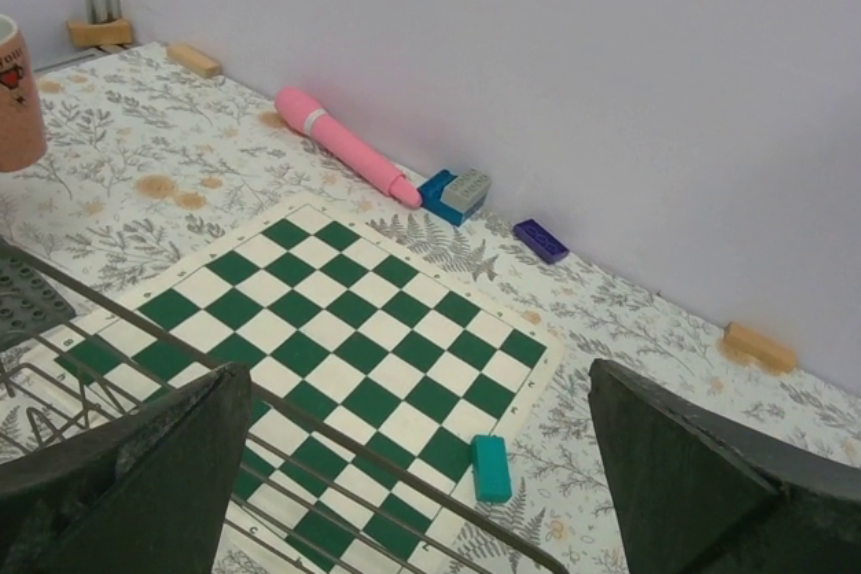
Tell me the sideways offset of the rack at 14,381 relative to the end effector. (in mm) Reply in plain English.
Something like 292 mm left.
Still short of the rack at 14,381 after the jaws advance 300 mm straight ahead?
No.
